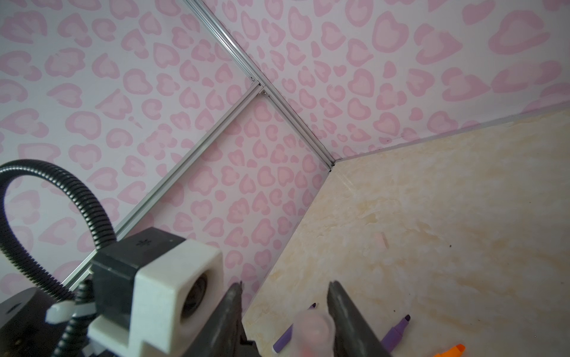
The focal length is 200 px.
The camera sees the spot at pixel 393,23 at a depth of 0.396 m.
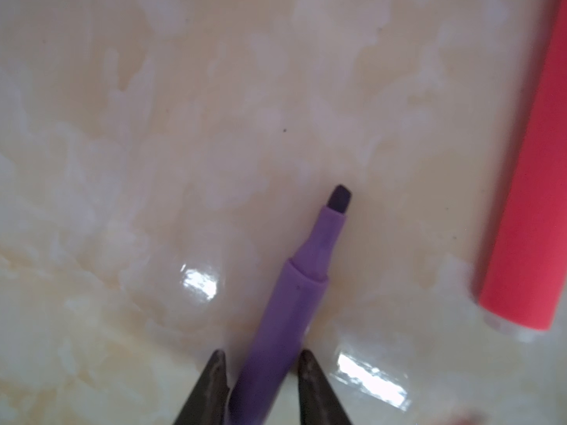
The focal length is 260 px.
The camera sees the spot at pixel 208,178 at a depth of 0.085 m.
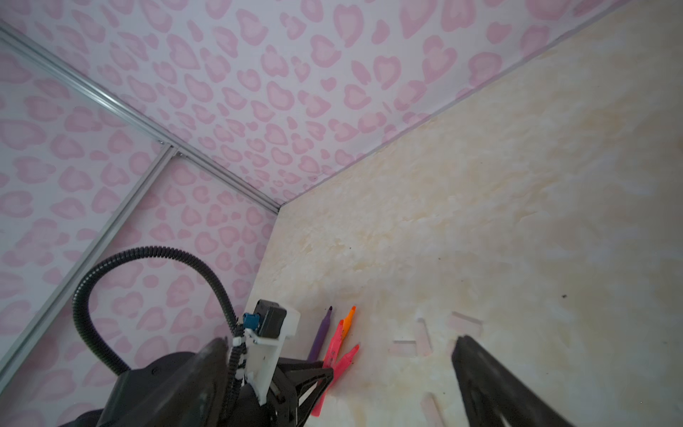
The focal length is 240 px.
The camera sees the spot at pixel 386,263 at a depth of 0.419 m.
